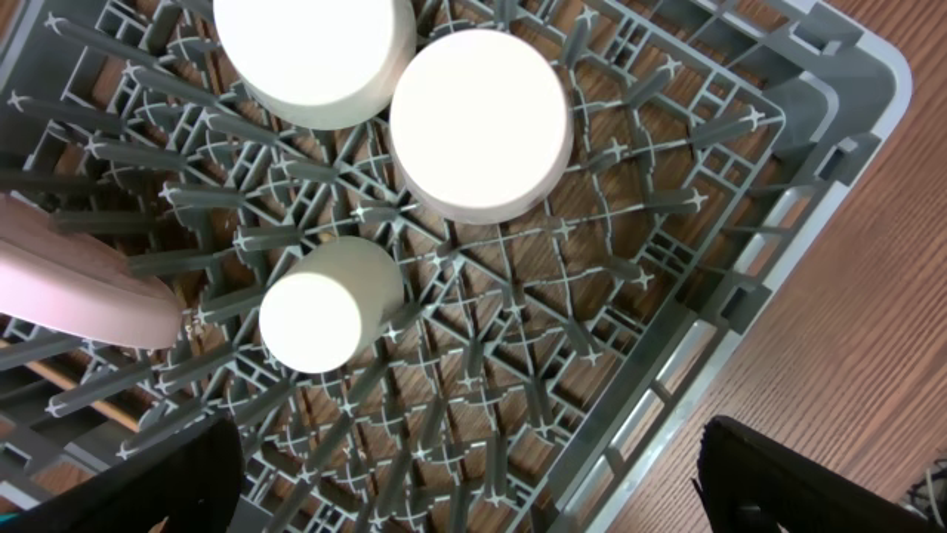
Aligning the TCP with the white cup at (x=330, y=302) requires a shift to the left.
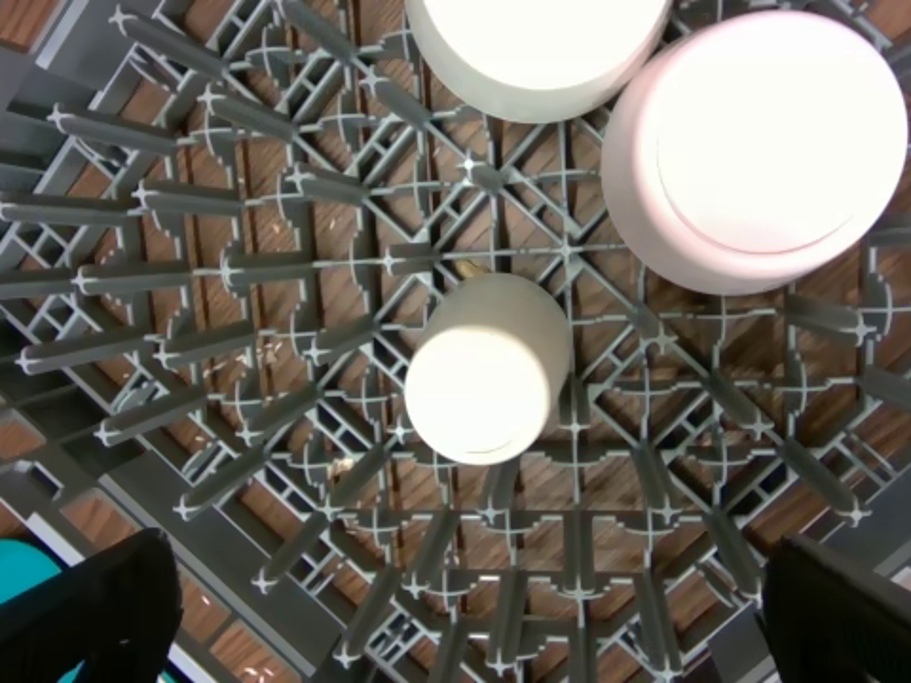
Aligning the TCP with the cup at (x=754, y=145) requires a shift to the right.
